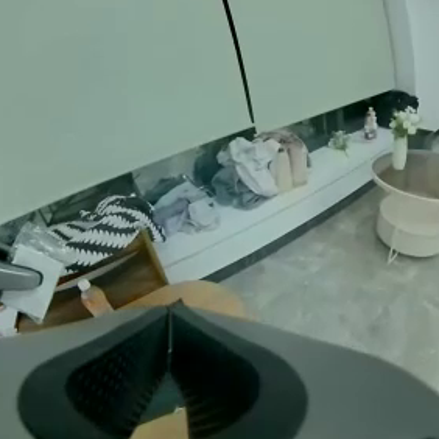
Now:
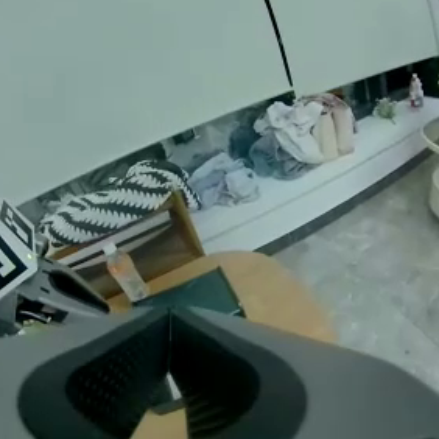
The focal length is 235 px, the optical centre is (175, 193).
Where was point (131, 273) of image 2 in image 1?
[103, 305]
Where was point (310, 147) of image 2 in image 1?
[266, 181]
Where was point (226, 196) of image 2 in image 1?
[189, 225]
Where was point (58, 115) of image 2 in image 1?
[30, 144]
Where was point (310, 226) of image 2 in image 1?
[265, 250]
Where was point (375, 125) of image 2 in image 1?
[329, 157]
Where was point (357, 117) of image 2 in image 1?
[312, 149]
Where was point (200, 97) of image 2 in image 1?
[167, 131]
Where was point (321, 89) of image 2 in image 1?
[281, 124]
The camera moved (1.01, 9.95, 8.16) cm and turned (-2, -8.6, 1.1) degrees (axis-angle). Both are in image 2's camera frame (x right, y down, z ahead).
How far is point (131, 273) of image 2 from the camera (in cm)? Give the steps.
In image 1: (103, 305)
Lens distortion: too large to triangulate
Depth ≈ 60.1 cm
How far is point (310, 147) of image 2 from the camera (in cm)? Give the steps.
In image 1: (266, 181)
Lens distortion: too large to triangulate
Depth ≈ 98.8 cm
